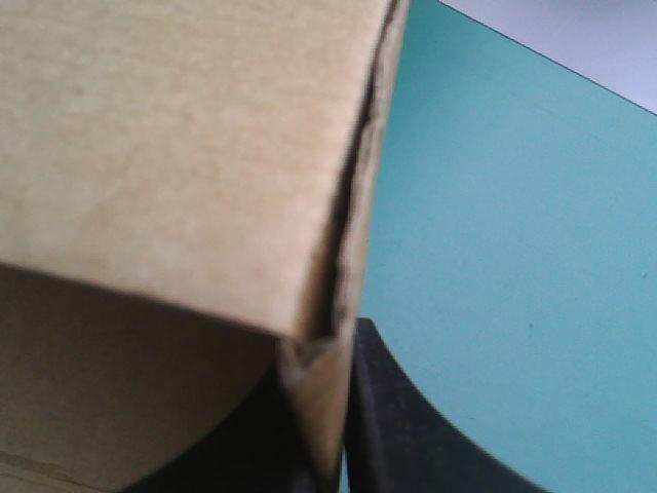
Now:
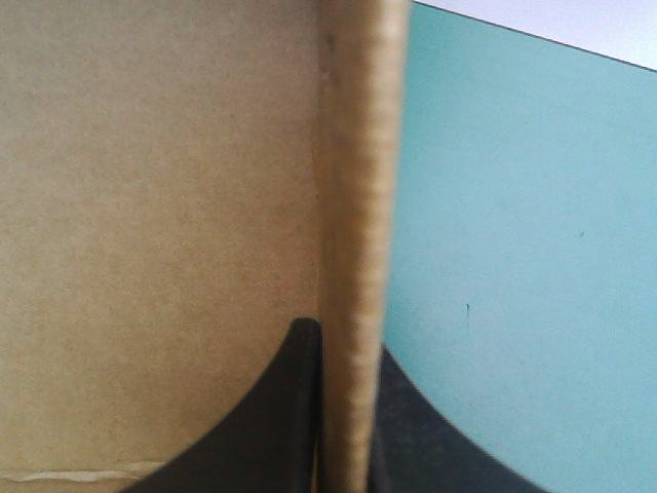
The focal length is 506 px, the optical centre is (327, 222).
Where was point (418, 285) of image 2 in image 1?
[479, 297]
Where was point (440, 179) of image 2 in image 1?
[508, 197]
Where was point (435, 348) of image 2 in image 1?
[494, 368]
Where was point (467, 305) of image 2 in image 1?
[530, 329]
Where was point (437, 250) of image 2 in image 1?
[502, 266]
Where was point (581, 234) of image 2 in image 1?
[645, 282]
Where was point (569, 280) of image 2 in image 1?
[633, 325]
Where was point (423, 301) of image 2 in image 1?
[483, 315]
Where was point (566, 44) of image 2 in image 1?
[630, 107]
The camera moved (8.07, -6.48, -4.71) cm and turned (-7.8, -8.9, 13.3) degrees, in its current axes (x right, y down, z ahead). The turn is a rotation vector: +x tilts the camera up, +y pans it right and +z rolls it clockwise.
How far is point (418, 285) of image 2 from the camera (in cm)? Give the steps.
In image 1: (479, 297)
Lens distortion: small
Corrected for the turn = (479, 297) rotated by (7.8, 8.9, -13.3) degrees = (574, 182)
Shift in x = 574 - 418 = 156 px
Pixels from centre = 574 - 327 = 247 px
Depth = (focal length · move right - pixels from centre · move ahead) / shift = (506 · 8.07 - 247 · (-4.71)) / 156 = (4083.42 - (-1163.37)) / 156 = 5246.79 / 156 = 33.6 cm
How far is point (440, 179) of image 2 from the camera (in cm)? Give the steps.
In image 1: (508, 197)
Lens distortion: small
Corrected for the turn = (508, 197) rotated by (7.8, 8.9, -13.3) degrees = (587, 68)
Shift in x = 587 - 440 = 147 px
Pixels from centre = 587 - 327 = 260 px
Depth = (focal length · move right - pixels from centre · move ahead) / shift = (506 · 8.07 - 260 · (-4.71)) / 147 = (4083.42 - (-1224.6)) / 147 = 5308.02 / 147 = 36.1 cm
